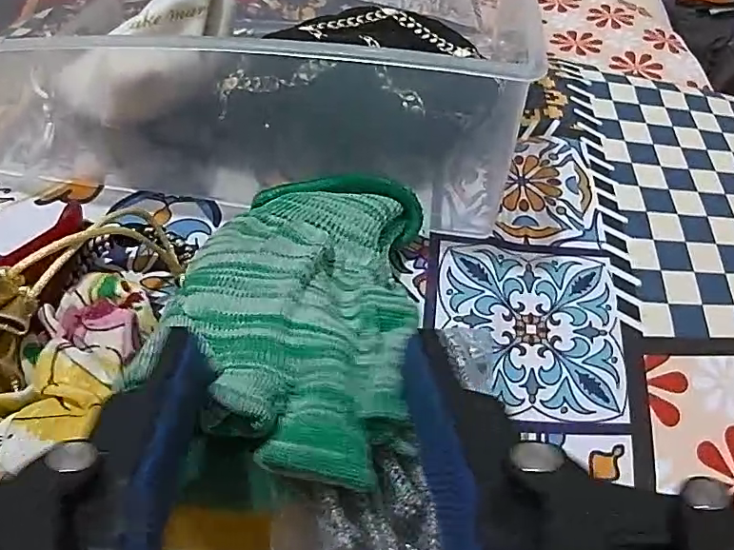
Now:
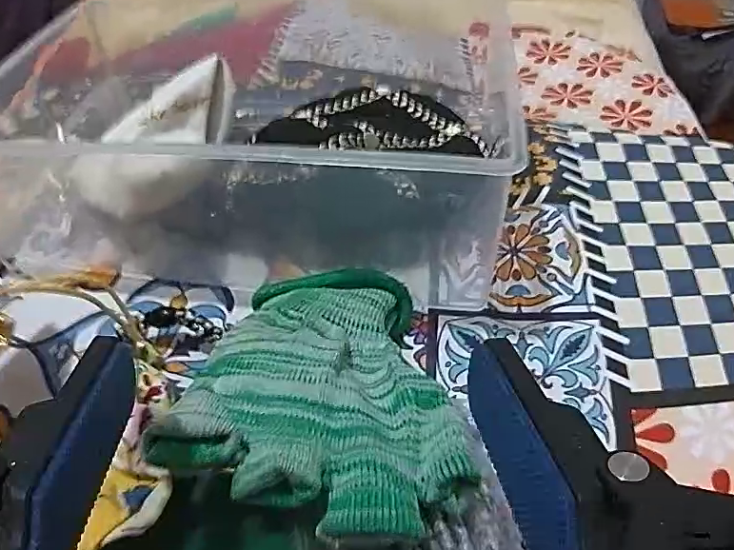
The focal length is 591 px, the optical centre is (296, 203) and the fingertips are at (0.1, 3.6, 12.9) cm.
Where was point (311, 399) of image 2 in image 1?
[272, 314]
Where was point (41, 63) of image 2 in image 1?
out of view
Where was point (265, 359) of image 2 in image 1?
[231, 274]
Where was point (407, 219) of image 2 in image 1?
[411, 139]
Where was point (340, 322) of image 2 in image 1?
[327, 227]
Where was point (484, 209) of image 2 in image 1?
[492, 134]
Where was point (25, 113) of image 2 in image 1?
[15, 24]
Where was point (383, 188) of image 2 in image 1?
[387, 101]
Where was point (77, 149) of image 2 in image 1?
[63, 46]
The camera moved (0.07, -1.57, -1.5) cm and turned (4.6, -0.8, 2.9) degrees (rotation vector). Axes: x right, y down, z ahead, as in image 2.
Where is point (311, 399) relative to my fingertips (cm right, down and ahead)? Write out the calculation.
Match in image 1: (272, 314)
Lens distortion: too large to triangulate
Depth: about 14.0 cm
Right of the camera: about 0.4 cm
Down from the camera: about 4.8 cm
Offset = (right, down, depth) - fingertips = (0.4, 4.8, 14.0) - (0.1, 3.6, 12.9) = (0.3, 1.2, 1.1) cm
Between the fingers? maybe
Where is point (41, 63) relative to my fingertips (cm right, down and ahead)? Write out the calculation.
Match in image 1: out of view, so can't triangulate
Depth: about 30.9 cm
Right of the camera: about -14.6 cm
Down from the camera: about -8.0 cm
Offset = (right, down, depth) - fingertips = (-14.6, -8.0, 30.9) - (0.1, 3.6, 12.9) = (-14.7, -11.6, 18.0) cm
Between the fingers? no
